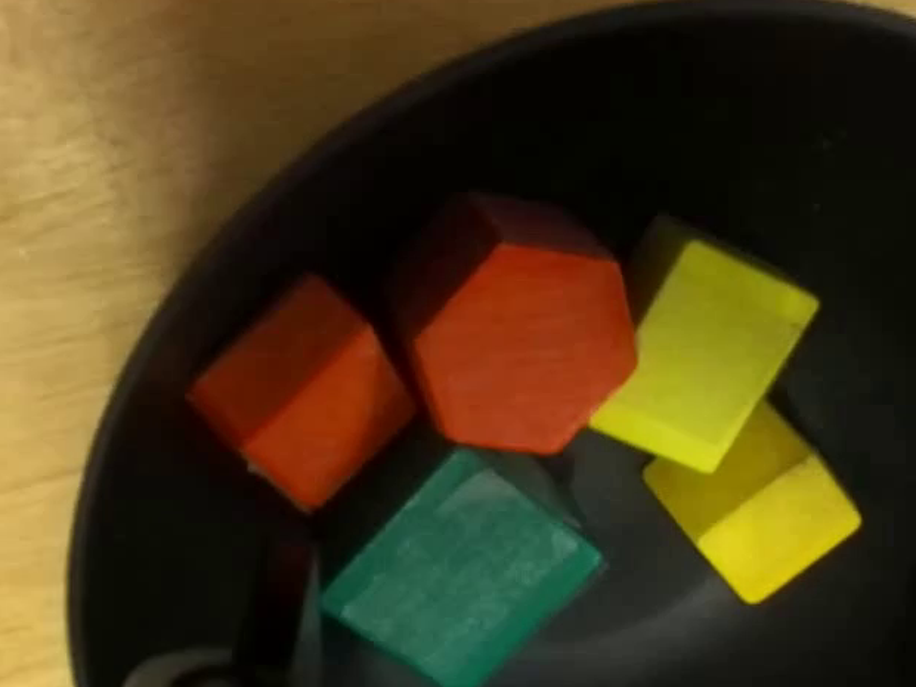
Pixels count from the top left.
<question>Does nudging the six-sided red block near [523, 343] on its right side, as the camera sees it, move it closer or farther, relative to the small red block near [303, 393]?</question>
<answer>Closer</answer>
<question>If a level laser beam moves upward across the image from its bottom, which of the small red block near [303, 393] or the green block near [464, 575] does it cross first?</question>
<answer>The green block</answer>
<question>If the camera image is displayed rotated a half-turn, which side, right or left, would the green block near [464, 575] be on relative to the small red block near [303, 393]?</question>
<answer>Left</answer>
